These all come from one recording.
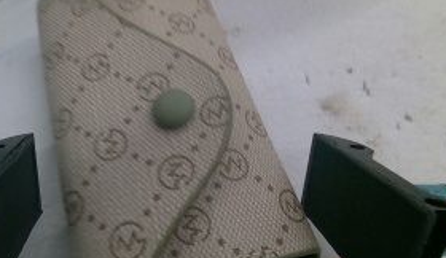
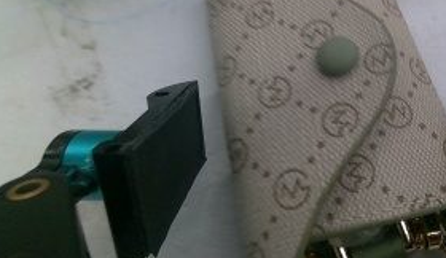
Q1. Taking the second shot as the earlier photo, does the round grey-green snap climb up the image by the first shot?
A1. No.

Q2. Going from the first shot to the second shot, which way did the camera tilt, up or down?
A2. Down.

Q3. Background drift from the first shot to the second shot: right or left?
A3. Right.

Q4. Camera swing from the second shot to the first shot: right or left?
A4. Right.

